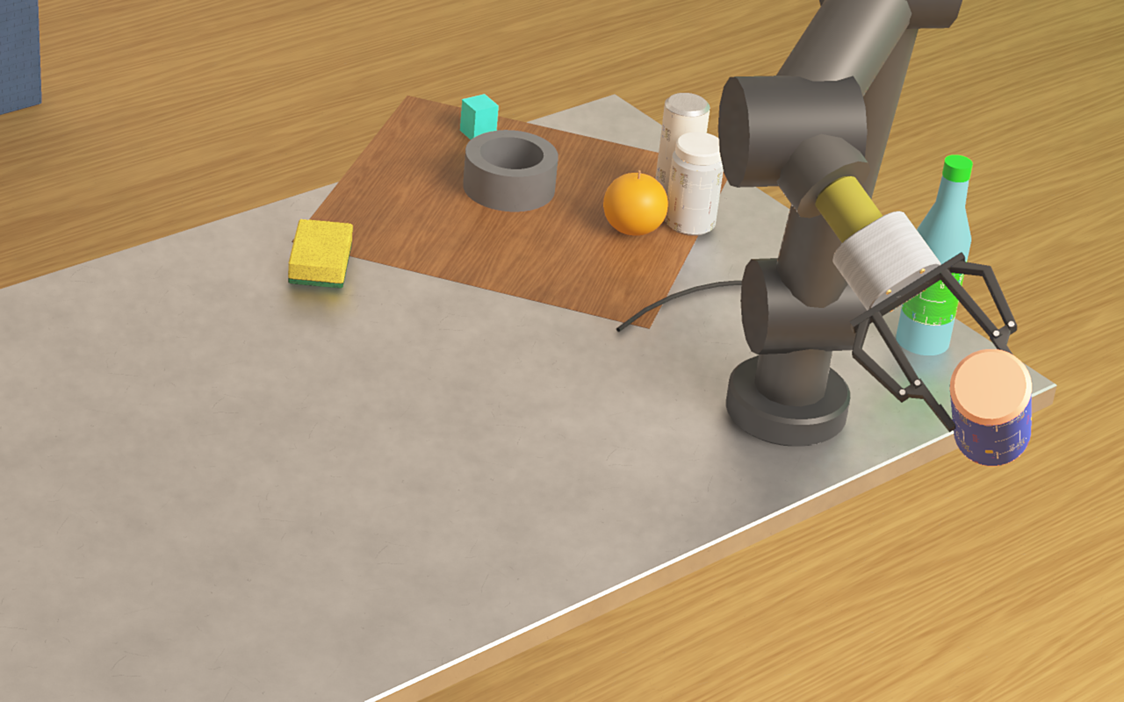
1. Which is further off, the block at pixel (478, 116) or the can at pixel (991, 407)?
the block
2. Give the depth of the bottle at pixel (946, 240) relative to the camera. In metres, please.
2.68 m
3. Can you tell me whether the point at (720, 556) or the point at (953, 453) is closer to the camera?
the point at (720, 556)
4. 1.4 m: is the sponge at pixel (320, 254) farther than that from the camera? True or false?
true
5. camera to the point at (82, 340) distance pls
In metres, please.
2.65 m
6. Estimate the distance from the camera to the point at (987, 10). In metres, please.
5.40 m
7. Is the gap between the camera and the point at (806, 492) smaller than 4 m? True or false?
true
